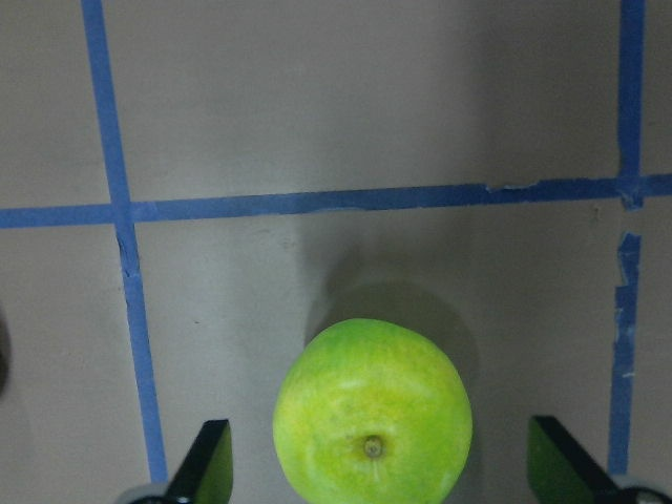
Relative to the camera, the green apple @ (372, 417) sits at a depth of 180 millimetres.
